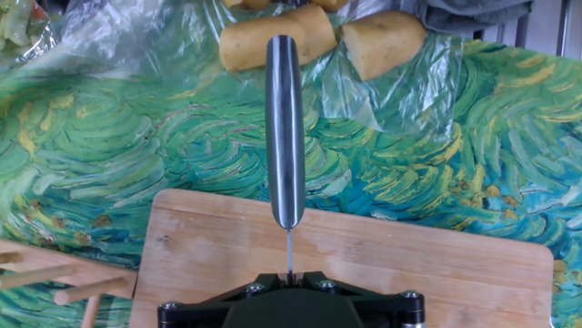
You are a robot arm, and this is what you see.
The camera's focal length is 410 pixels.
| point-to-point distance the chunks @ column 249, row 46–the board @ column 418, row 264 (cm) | 23.3 |
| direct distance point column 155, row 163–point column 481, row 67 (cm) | 30.8 |
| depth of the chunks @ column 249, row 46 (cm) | 37.3 |
